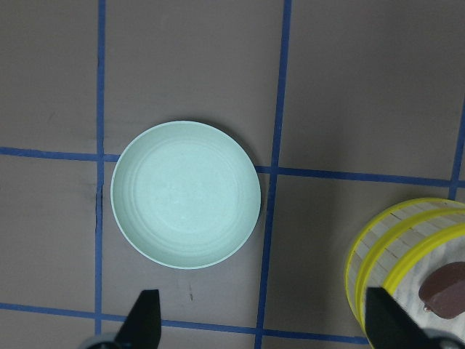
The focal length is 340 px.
required lateral move for the bun at pixel (445, 290): right
forward gap from the fingertips along the tool axis to the bun at pixel (445, 290) (inches): 7.7
